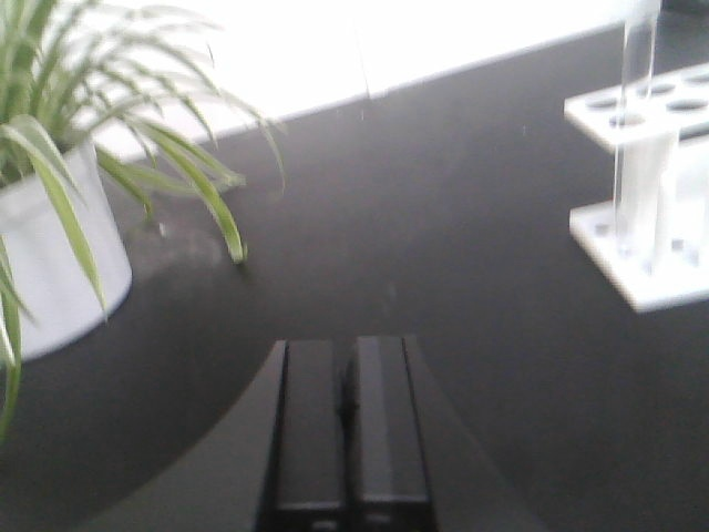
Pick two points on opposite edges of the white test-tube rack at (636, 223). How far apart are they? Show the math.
Real span ≈ 12.2 cm
Opposite edges: (636, 101), (636, 310)
Apparent span = 310 − 101 = 209 px
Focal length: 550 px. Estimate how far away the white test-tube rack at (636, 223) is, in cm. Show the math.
Depth = focal length × real span / apparent span = 550 × 12.2 / 209 = 32.1 cm
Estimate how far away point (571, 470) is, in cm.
25.1
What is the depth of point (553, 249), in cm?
39.2
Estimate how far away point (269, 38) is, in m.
0.755
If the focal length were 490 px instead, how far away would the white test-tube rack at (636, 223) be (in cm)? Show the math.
Depth = focal length × real span / apparent span = 490 × 12.2 / 209 = 28.6 cm
